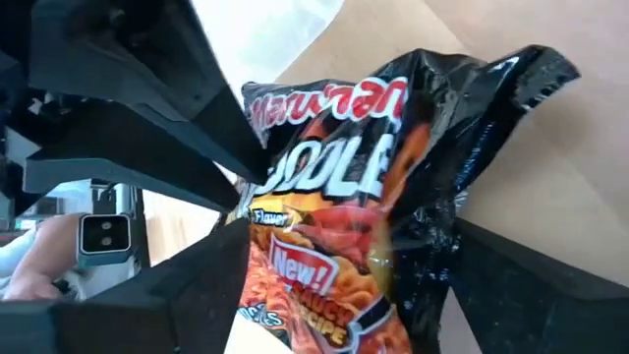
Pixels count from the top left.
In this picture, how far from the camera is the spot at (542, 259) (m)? About 0.071 m.
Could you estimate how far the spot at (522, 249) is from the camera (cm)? About 7.6 cm.
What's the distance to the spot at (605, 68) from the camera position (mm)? About 83 mm.
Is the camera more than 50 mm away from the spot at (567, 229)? Yep.
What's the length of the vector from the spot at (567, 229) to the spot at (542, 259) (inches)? About 0.9 in.
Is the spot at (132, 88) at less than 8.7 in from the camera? Yep.
